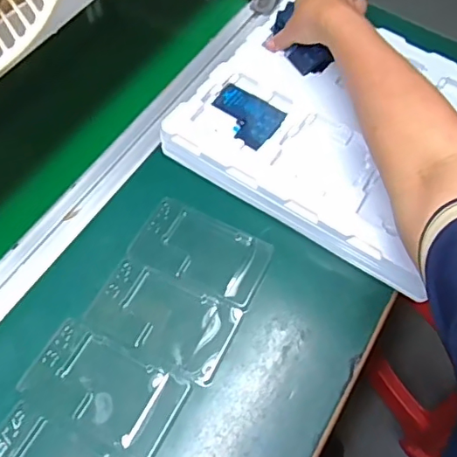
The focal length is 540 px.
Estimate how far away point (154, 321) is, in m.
0.49
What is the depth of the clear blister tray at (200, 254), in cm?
53.3
